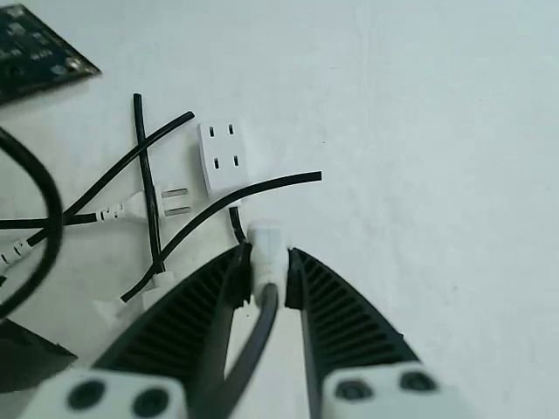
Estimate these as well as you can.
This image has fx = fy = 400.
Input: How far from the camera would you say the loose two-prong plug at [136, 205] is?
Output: The depth is 24.8 centimetres.
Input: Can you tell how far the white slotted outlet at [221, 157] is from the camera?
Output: 24.4 centimetres or so.
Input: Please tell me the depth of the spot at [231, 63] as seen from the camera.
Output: Maybe 29.7 centimetres.
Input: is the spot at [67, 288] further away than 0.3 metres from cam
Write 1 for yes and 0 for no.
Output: 0
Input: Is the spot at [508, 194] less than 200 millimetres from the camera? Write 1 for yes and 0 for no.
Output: 0
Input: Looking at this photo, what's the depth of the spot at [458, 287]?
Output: Roughly 23.8 centimetres.
